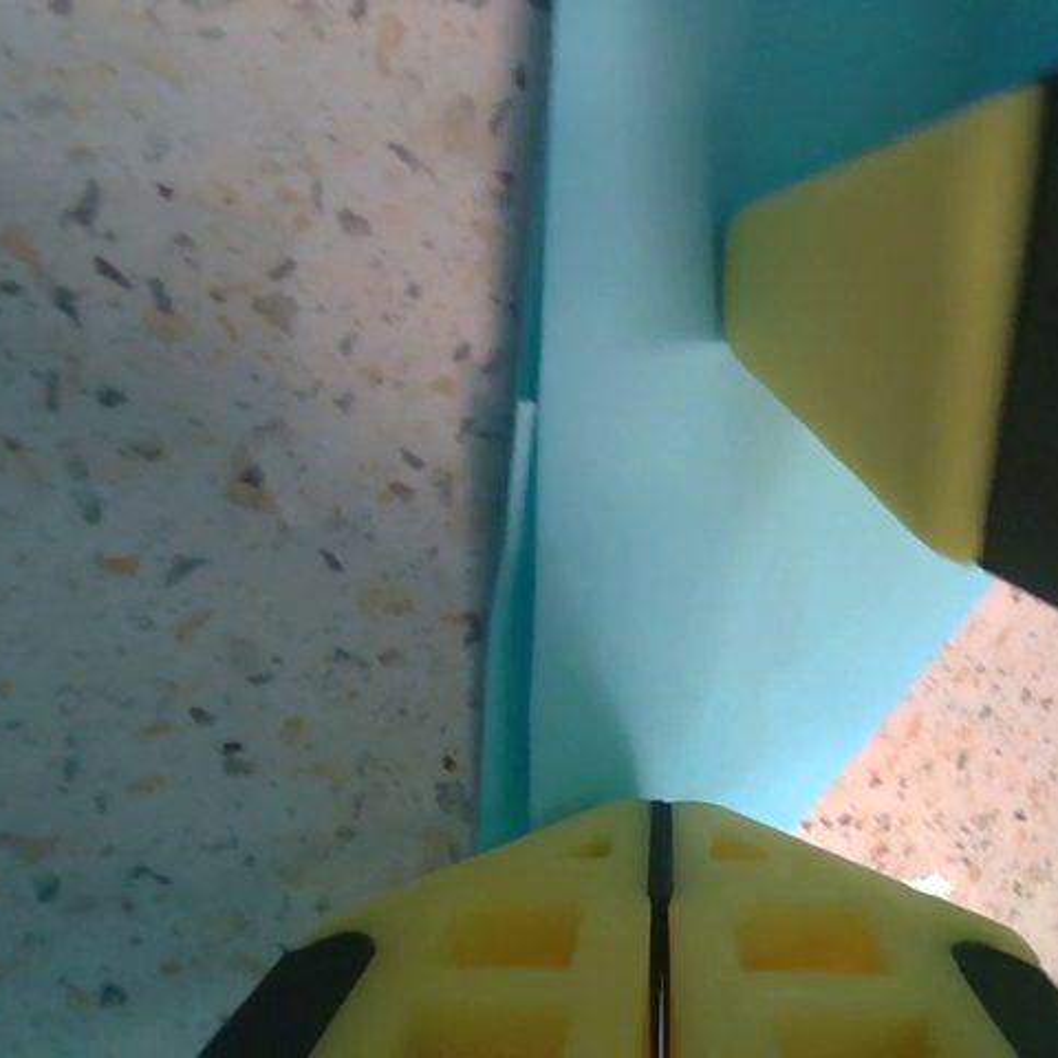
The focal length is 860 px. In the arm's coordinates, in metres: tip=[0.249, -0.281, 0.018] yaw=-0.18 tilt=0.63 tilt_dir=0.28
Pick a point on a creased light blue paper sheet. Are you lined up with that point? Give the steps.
Creased light blue paper sheet: at (726, 611)
Spot straight below the gripper: (619, 806)
Offset right in the image ~ 0.010 m
Offset up in the image ~ 0.025 m
Image right, in the arm's axes = (cos(yaw), sin(yaw)) = (cos(-0.18), sin(-0.18)) = (0.984, -0.179)
Image up, in the arm's axes = (-sin(yaw), cos(yaw)) = (0.179, 0.984)
Move = offset right * image right + offset up * image up = 0.010 * (0.984, -0.179) + 0.025 * (0.179, 0.984) = (0.014, 0.023) m
Goal = tip + move = (0.249, -0.281) + (0.014, 0.023) = (0.263, -0.258) m
Distance to move = sqrt(0.014**2 + 0.023**2) = 0.027 m
Lined up (within 0.02 m)? 0.027 >= 0.02, so no
